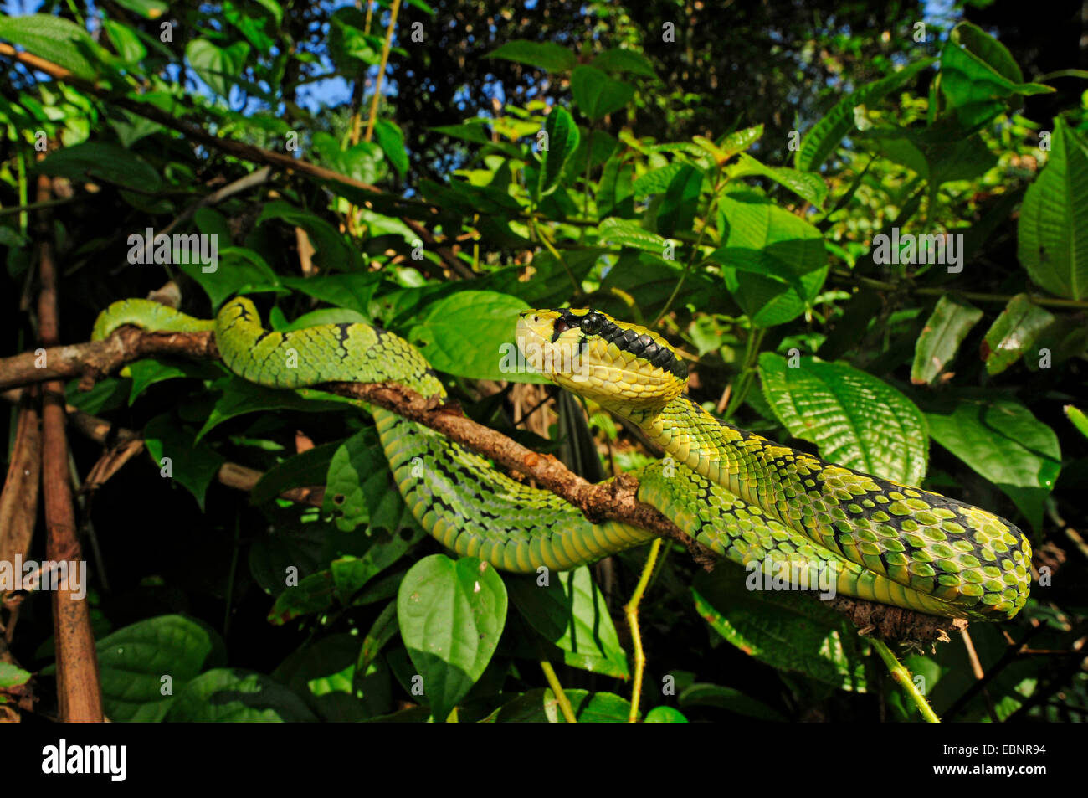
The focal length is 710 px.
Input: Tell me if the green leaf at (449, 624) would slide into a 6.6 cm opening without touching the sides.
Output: yes
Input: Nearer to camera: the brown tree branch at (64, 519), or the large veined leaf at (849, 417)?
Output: large veined leaf
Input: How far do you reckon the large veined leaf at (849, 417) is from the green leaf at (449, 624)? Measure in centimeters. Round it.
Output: 19
